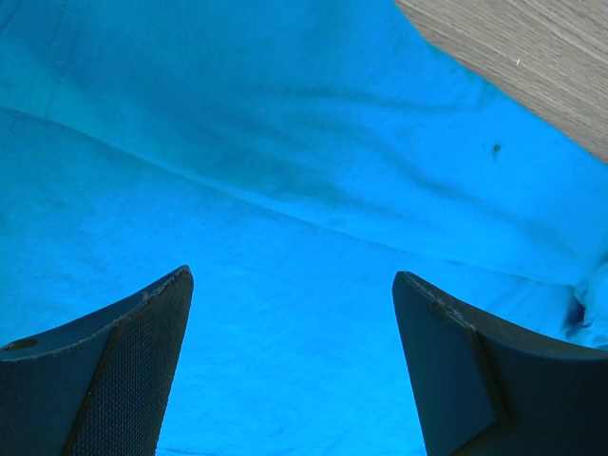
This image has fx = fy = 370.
| fingertip plane to the cloth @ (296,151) | 7.9cm. |
